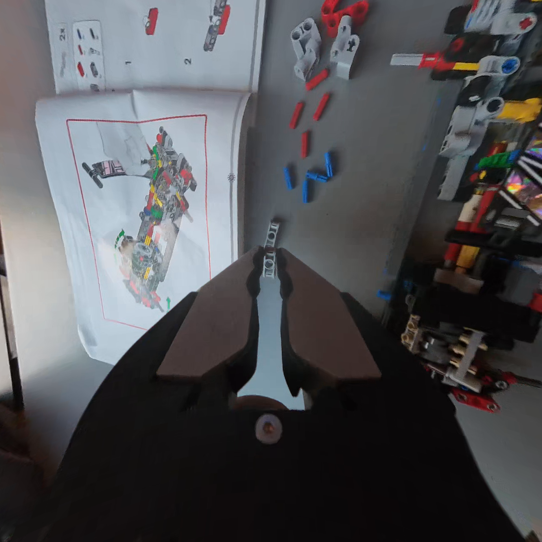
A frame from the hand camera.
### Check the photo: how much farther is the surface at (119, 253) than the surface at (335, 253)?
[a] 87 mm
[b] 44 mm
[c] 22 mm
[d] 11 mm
b

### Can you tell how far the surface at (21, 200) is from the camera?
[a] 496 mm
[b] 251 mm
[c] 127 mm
b

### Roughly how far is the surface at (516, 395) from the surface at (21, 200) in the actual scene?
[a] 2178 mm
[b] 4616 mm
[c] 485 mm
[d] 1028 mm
c

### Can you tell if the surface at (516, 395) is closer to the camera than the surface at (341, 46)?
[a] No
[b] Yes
a

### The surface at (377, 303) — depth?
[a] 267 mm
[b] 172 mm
b

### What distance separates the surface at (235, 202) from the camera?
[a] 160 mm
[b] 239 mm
a

